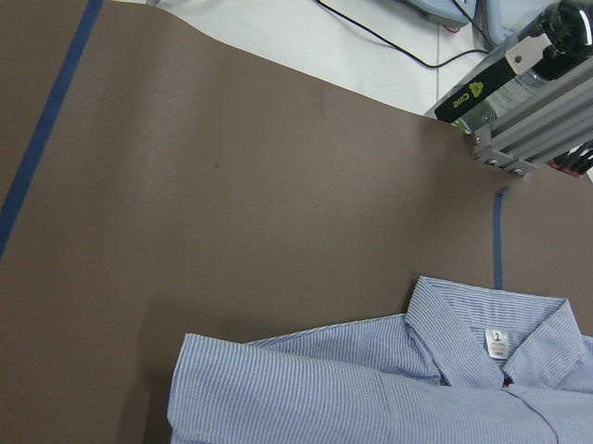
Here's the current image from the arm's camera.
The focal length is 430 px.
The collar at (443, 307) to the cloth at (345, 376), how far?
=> 13.5 centimetres
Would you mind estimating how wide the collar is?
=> 8.9 centimetres
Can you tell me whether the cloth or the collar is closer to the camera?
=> the cloth
